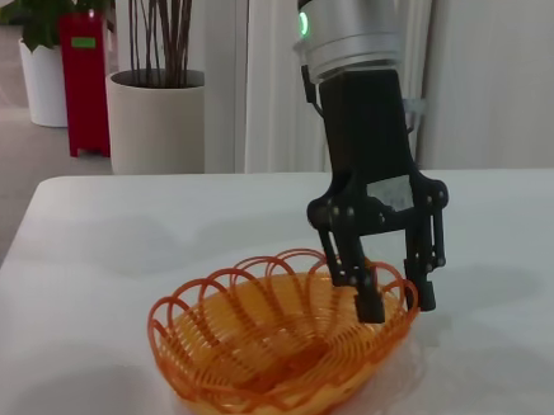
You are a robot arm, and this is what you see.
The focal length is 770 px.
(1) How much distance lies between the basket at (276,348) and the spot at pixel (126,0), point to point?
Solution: 2.64m
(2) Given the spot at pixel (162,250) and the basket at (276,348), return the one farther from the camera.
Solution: The spot at pixel (162,250)
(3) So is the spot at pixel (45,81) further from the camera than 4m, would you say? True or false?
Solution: False
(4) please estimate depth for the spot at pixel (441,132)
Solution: 1.90m
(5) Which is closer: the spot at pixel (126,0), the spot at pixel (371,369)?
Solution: The spot at pixel (371,369)
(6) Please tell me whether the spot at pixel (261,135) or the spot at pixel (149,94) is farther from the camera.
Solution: The spot at pixel (149,94)
